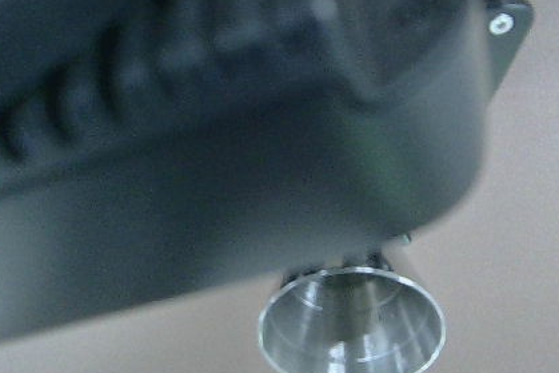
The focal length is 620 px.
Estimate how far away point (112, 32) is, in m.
0.072
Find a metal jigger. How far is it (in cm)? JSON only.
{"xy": [347, 326], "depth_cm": 17.9}
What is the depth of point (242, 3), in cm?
7.1
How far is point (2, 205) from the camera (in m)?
0.076
